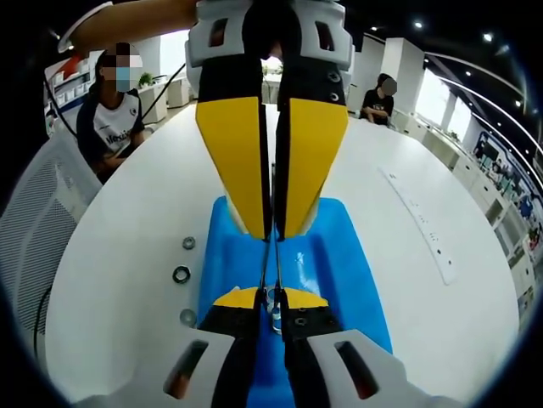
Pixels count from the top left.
[request] Is distance camera to pixel (332, 303) smaller than 300 millimetres?
[reply] Yep.
[request] how far between pixel (332, 303) and pixel (380, 342)
[reply] 67 millimetres.
[request] Give me the range from the camera to pixel (177, 99).
[reply] 3070 millimetres.
[request] How far off is pixel (192, 119) from whoever took this picture?
[reply] 471 millimetres.
